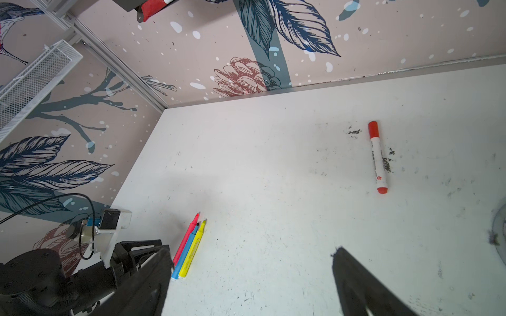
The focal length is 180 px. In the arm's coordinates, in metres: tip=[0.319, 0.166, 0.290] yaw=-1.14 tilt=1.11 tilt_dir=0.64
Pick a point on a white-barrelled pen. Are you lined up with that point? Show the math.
White-barrelled pen: at (377, 158)
Where the gripper would land, going straight down: (313, 275)
Gap right in the picture ≈ 0.155 m
Gap up in the picture ≈ 0.172 m
Picture right, in the arm's axes = (cos(yaw), sin(yaw)) = (cos(-1.14), sin(-1.14)) = (0.418, -0.909)
Picture up, in the arm's axes = (-sin(yaw), cos(yaw)) = (0.909, 0.418)
Move = gap right · picture right + gap up · picture up = 0.155 · (0.418, -0.909) + 0.172 · (0.909, 0.418) = (0.221, -0.069) m
New position = tip + move = (0.319, 0.166) + (0.221, -0.069) = (0.540, 0.097) m
Length of the move = √(0.221² + (-0.069)²) = 0.232 m
Lined up (within 0.02 m)? 0.232 ≥ 0.02, so no
